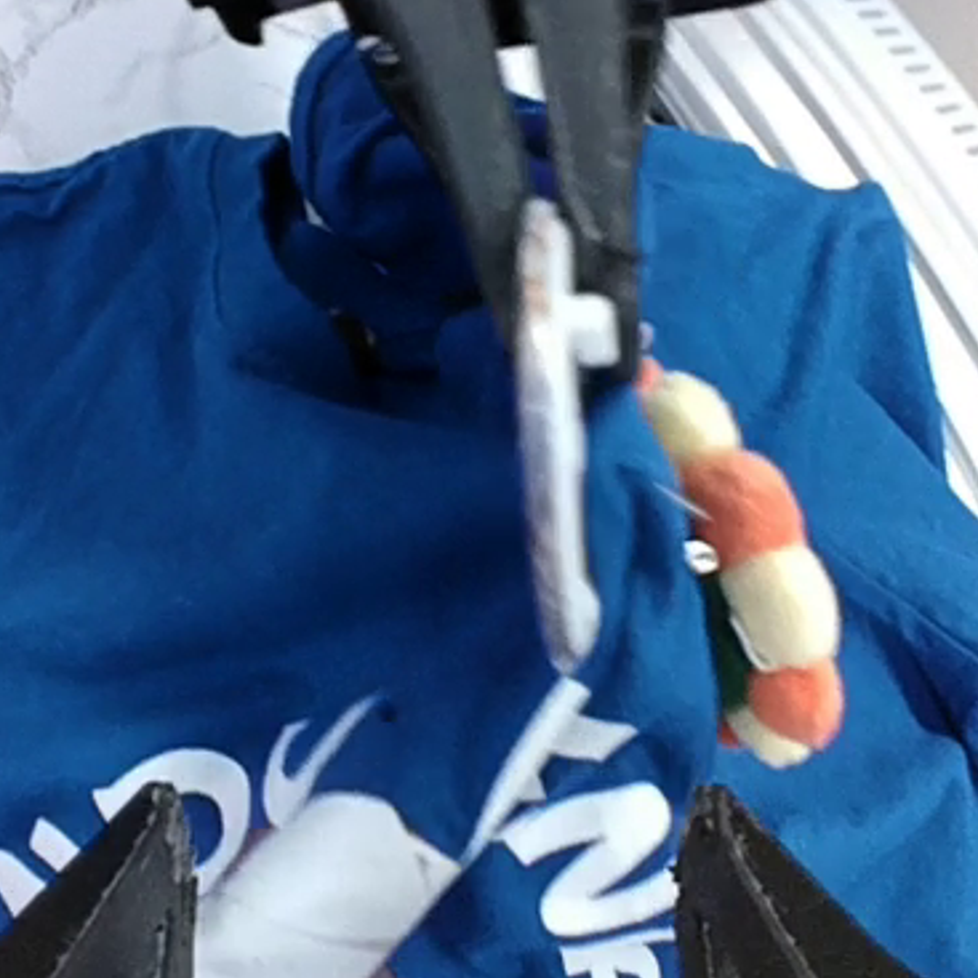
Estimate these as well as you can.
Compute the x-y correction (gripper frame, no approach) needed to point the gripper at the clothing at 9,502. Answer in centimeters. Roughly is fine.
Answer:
10 left, 3 down
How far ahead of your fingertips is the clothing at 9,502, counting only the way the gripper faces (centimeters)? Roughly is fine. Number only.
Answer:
11
